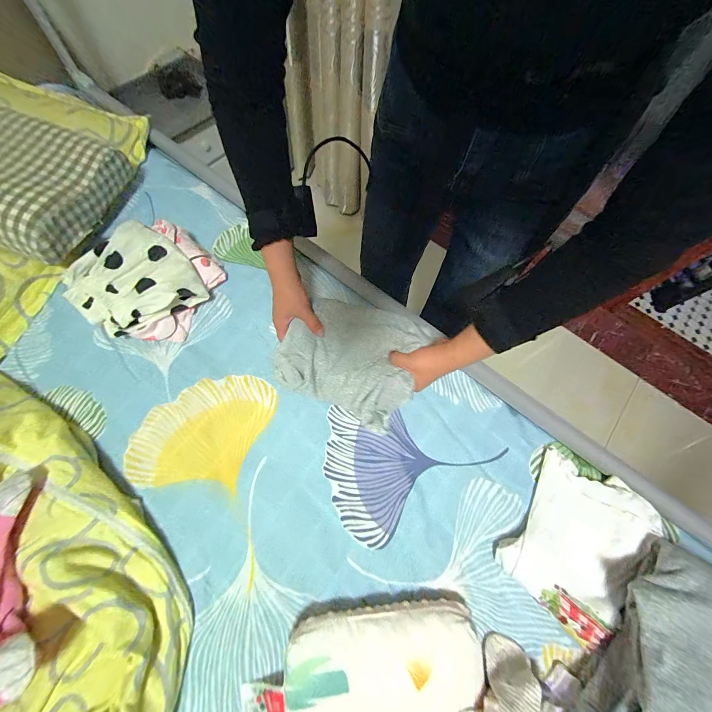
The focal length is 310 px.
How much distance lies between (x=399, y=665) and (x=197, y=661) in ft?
0.932

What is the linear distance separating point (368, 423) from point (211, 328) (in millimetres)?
387

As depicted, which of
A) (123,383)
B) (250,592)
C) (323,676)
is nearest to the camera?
(323,676)

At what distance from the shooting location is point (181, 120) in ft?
3.775

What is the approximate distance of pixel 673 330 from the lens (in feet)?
4.056

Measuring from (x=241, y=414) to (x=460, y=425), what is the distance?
0.397 meters

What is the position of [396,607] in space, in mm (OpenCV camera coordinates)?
(58, 356, 435)

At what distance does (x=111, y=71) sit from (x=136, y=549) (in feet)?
4.273

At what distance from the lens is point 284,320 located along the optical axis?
0.487 metres

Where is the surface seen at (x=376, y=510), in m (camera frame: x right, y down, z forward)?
(0.034, 0.255, 0.507)

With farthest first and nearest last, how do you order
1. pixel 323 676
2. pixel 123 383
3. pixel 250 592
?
pixel 123 383 > pixel 250 592 > pixel 323 676

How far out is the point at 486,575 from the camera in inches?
18.52

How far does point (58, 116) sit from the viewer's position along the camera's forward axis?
73.9cm

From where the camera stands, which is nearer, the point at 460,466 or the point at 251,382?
the point at 460,466

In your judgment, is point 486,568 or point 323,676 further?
point 486,568

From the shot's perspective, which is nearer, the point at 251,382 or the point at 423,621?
the point at 423,621

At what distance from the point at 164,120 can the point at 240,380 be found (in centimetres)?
111.9

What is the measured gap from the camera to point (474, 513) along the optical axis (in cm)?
49.6

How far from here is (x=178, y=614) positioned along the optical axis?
43.3 cm

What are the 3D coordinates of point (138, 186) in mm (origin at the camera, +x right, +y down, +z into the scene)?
(-514, -402, 724)

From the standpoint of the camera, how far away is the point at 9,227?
1.751ft

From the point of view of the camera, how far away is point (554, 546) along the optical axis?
0.443 metres

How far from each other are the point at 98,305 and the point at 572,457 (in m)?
0.850
